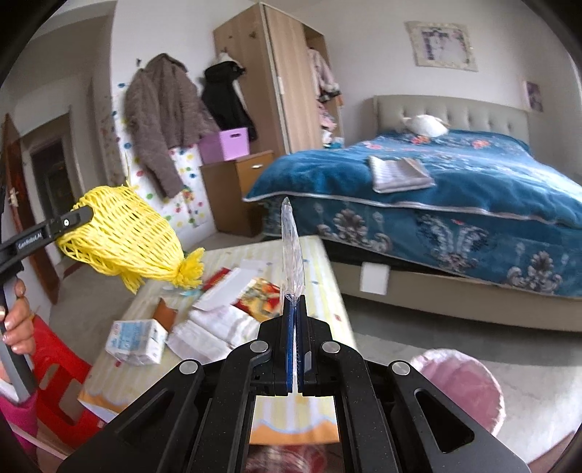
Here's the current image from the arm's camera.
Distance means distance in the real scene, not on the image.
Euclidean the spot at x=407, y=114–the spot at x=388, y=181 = 1.96 meters.
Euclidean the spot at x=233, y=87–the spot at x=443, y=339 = 2.08 meters.
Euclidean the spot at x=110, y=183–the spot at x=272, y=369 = 2.25 meters.
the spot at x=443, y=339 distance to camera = 0.64 meters.
